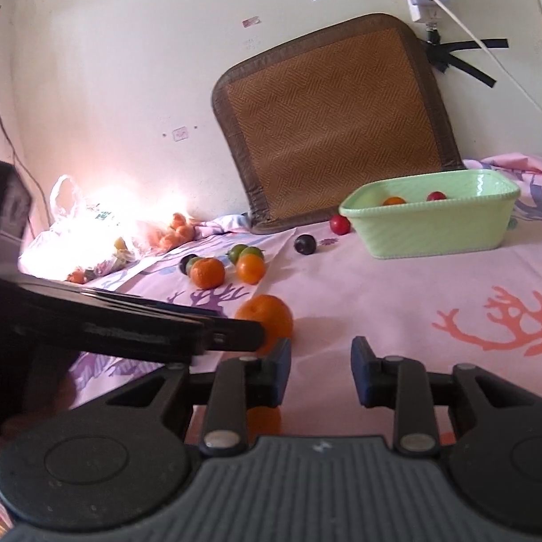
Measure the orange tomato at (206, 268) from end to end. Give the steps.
True size ≈ 3.2 cm
Endpoints: (204, 258), (210, 288)
Size in pixels = √((210 - 204)² + (288 - 258)²) = 31 px
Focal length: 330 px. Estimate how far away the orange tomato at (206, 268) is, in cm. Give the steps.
Depth = focal length · true size / size in pixels = 330 · 3.2 / 31 = 34.1 cm
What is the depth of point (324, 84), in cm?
49.0
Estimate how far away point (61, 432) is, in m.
0.046
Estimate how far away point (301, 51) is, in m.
0.471
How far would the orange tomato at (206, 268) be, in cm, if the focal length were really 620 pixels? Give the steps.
Depth = focal length · true size / size in pixels = 620 · 3.2 / 31 = 64.0 cm
